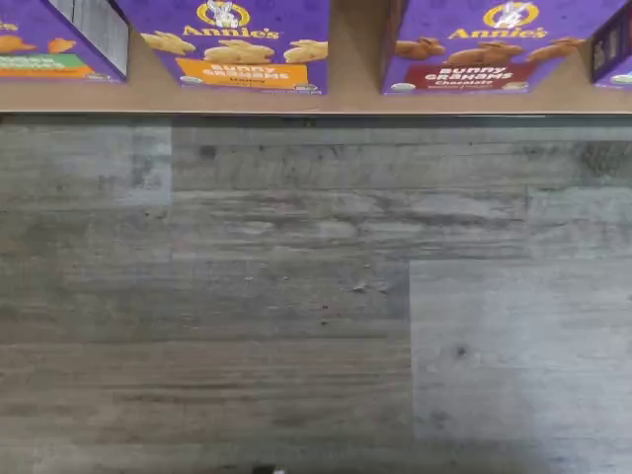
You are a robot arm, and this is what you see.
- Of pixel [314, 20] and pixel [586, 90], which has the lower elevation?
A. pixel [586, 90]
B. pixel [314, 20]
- A. pixel [586, 90]
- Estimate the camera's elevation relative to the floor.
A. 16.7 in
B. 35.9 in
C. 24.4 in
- C. 24.4 in
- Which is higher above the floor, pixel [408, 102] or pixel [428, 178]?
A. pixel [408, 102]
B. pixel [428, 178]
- A. pixel [408, 102]
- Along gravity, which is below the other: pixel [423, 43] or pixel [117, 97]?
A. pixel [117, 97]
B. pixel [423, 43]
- A. pixel [117, 97]
